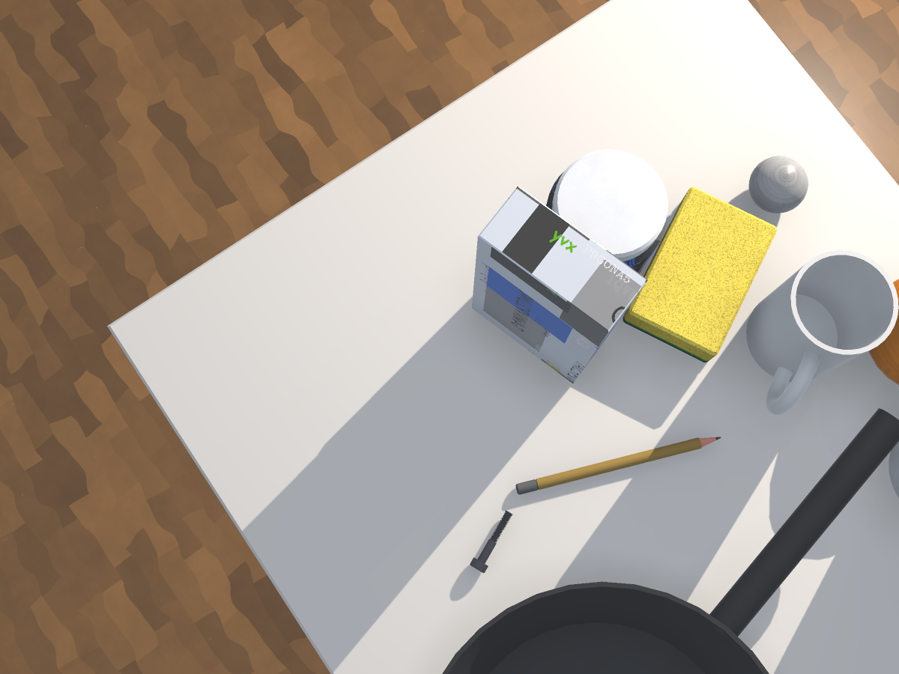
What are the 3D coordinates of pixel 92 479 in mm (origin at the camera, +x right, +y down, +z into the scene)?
(-529, 211, 1628)

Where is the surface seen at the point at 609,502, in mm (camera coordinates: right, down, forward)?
(108, 112, 742)

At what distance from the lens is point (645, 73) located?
80.5cm

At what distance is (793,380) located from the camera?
0.674 metres

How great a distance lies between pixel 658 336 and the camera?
757 millimetres

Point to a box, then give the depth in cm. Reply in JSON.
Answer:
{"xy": [550, 284], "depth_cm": 59.3}

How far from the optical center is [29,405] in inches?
64.98

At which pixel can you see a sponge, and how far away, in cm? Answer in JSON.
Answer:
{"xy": [700, 275], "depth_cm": 74.4}

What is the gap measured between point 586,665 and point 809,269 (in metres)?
0.293

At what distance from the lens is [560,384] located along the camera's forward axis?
75.8 cm

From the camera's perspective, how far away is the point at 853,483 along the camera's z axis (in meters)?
0.679

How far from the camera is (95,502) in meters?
1.621

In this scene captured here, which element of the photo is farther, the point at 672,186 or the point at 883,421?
the point at 672,186

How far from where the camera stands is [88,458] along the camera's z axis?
5.362 ft

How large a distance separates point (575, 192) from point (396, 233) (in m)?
0.162

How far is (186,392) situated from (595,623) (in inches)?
12.50

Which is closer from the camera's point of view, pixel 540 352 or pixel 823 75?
pixel 540 352

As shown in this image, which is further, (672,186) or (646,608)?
(672,186)

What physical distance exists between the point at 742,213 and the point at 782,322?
0.102 m
